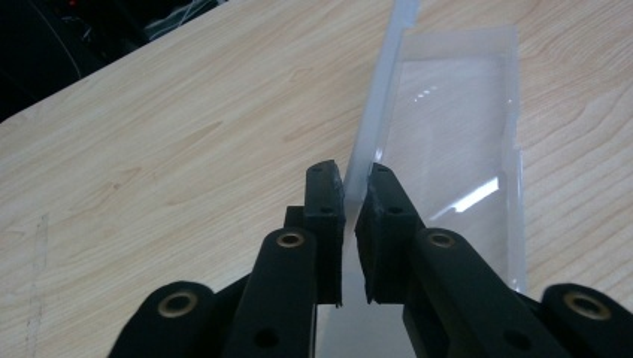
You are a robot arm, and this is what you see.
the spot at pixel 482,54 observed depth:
220 millimeters
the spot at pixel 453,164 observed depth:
181 millimeters
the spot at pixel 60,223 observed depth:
246 millimeters
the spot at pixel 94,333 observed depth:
186 millimeters
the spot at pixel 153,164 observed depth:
253 millimeters
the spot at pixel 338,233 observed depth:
80 millimeters
